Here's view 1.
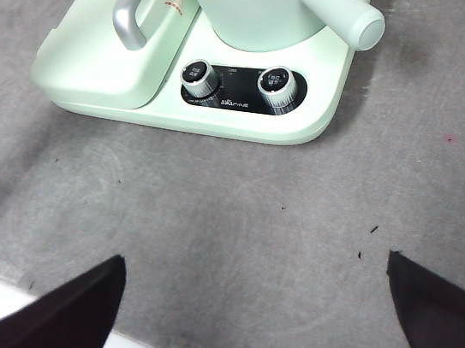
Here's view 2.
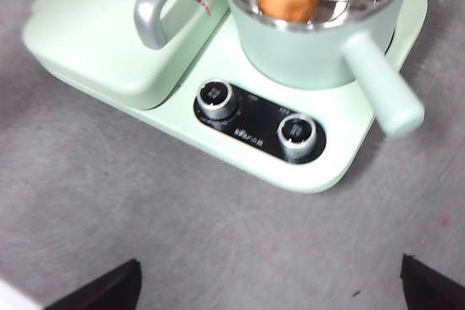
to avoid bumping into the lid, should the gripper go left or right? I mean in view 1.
right

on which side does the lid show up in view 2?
left

